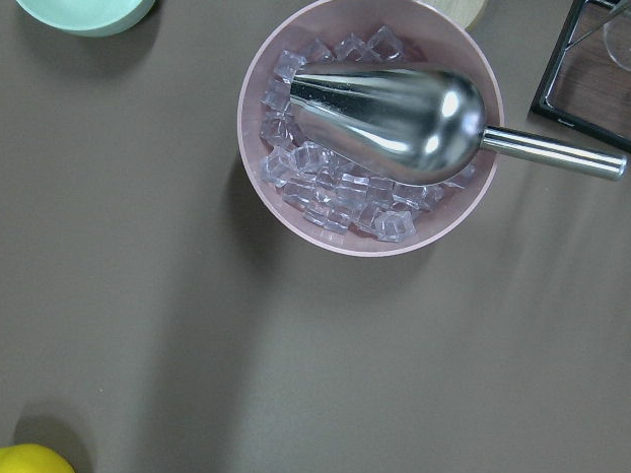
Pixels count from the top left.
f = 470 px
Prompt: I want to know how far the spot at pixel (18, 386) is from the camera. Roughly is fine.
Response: 43 centimeters

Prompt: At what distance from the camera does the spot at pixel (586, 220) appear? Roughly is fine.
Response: 45 centimeters

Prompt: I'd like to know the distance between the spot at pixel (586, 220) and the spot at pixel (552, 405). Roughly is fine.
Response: 18 centimeters

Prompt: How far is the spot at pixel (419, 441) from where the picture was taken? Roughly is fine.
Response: 44 centimeters

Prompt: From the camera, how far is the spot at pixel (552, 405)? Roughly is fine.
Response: 44 centimeters

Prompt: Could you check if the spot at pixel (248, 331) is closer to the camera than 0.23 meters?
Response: No

